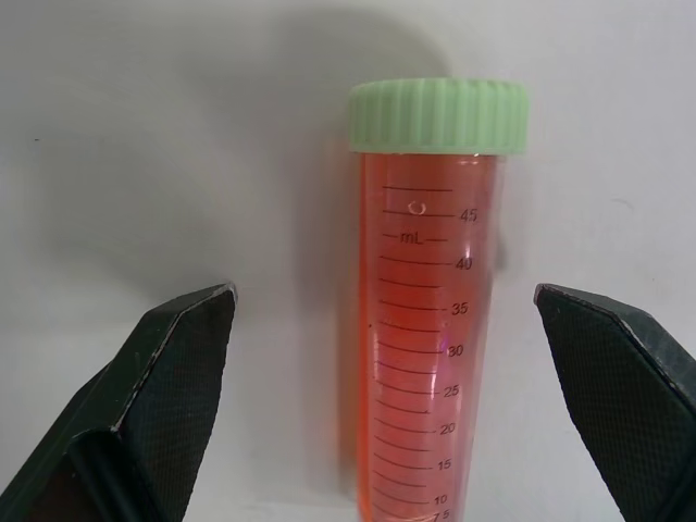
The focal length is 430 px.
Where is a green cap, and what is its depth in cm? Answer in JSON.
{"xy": [426, 114], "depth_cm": 7.3}
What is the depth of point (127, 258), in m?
0.097
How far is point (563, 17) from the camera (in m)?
0.093
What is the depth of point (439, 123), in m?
0.073
